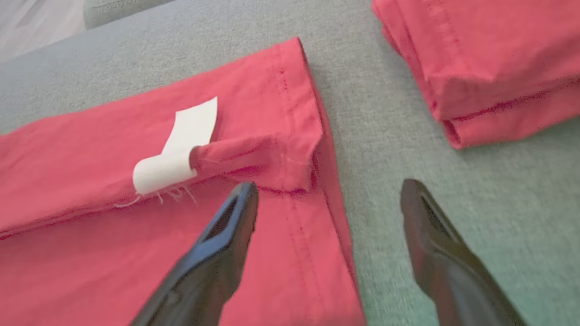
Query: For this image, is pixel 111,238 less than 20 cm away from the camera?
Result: Yes.
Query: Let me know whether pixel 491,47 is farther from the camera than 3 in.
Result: Yes.
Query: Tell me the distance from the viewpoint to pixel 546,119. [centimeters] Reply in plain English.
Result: The camera is separated from pixel 546,119 by 12.7 cm.
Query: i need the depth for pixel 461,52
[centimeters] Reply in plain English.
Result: Pixel 461,52 is at a depth of 13.3 cm.
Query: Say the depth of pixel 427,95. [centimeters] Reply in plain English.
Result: In camera coordinates, pixel 427,95 has a depth of 15.0 cm.
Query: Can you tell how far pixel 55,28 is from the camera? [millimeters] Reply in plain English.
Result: From where the picture was taken, pixel 55,28 is about 1409 mm away.
